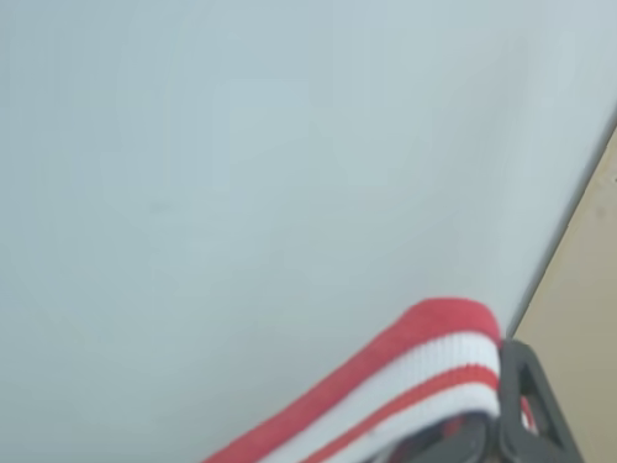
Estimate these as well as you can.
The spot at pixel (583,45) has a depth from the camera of 107 cm.
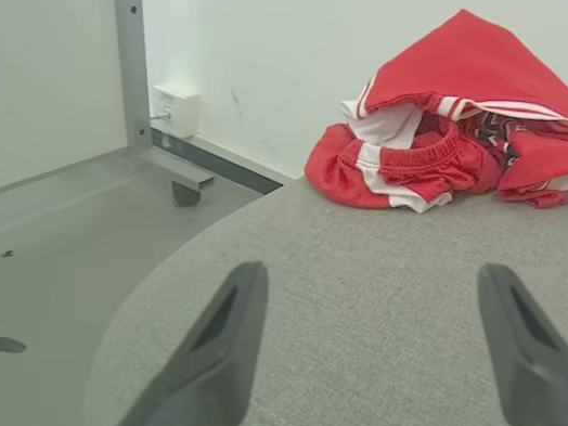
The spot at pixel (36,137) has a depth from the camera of 93 cm.
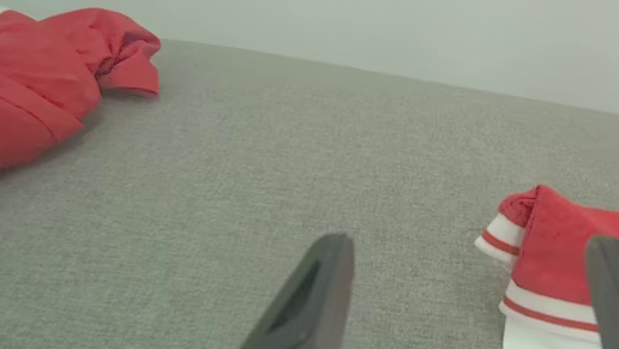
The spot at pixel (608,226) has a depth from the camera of 22 cm.
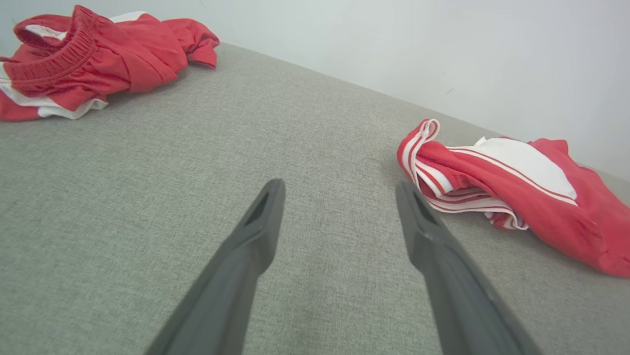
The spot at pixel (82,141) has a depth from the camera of 22 cm.
